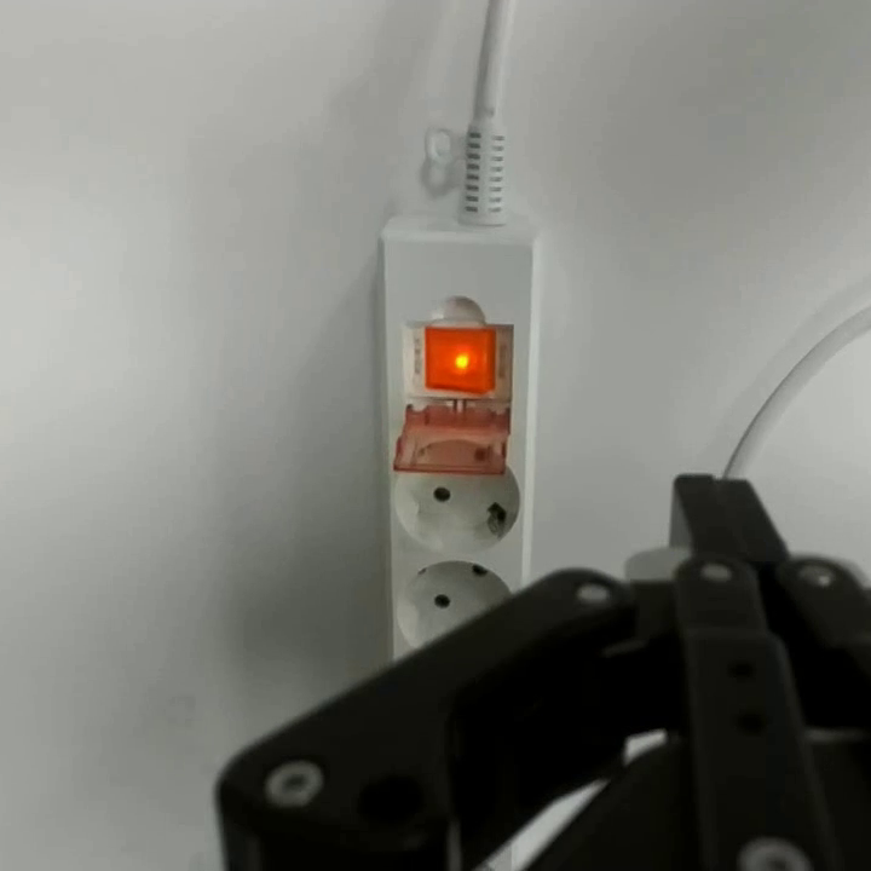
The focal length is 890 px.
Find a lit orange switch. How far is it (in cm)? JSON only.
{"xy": [461, 358], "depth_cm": 27.7}
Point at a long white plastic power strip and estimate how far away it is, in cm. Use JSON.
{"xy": [461, 540], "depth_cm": 30.2}
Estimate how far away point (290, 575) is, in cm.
34.4
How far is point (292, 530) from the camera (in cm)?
33.7
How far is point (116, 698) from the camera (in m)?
0.36
